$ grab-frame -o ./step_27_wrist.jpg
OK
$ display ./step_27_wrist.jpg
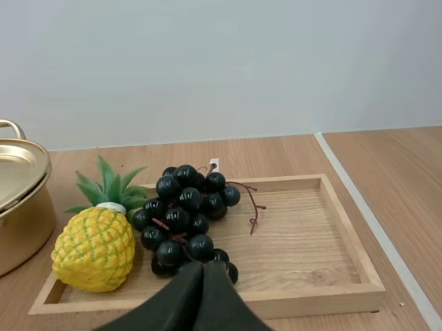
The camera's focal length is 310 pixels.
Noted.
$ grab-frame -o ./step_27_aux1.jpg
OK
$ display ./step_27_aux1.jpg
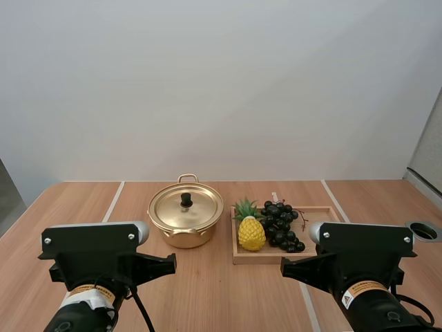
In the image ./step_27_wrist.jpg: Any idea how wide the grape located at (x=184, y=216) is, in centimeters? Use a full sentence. Width-wise, the grape located at (x=184, y=216) comes in at 2.1 cm.
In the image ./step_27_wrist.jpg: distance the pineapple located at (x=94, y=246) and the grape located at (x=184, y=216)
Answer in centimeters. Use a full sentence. In the real scene, the pineapple located at (x=94, y=246) and the grape located at (x=184, y=216) are separated by 7.1 cm, point to point.
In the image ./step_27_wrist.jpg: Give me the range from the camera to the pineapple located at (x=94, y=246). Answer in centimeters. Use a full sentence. In camera coordinates, the pineapple located at (x=94, y=246) has a depth of 22.0 cm.
